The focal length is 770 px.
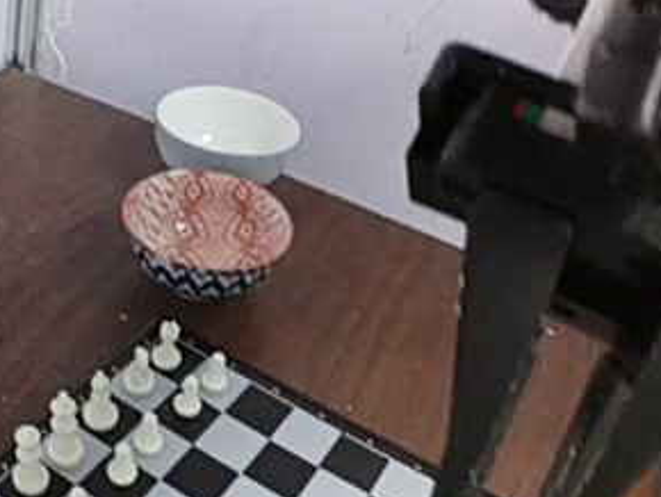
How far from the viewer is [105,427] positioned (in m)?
0.401

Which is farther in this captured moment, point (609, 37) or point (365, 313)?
point (365, 313)

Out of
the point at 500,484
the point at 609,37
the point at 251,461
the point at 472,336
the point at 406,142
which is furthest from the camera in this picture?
the point at 406,142

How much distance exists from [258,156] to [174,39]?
0.799 feet

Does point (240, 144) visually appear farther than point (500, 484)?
Yes

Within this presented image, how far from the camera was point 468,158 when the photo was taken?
146mm

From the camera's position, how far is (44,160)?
628 millimetres

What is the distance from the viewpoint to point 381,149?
0.724 m

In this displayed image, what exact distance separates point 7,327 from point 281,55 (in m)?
0.382

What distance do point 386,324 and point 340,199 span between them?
169mm

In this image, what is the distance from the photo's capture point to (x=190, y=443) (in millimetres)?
409

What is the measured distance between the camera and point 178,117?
0.634m

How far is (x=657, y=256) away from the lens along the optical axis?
134mm

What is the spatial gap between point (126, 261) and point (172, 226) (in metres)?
0.042

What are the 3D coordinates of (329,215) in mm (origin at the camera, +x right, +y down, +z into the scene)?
(-1, -29, 666)

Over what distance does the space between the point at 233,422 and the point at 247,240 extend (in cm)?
17.2

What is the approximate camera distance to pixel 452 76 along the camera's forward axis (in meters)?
0.153

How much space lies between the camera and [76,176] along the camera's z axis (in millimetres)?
619

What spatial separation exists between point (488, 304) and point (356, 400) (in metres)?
0.364

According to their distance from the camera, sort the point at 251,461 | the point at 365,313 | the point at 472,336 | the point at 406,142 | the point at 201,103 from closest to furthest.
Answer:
1. the point at 472,336
2. the point at 251,461
3. the point at 365,313
4. the point at 201,103
5. the point at 406,142

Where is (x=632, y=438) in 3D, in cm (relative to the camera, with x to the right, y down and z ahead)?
(5.6, 3.5, 13.1)

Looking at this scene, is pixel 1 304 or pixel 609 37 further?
pixel 1 304

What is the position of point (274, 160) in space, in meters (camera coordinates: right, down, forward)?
(-0.044, -0.069, 0.601)
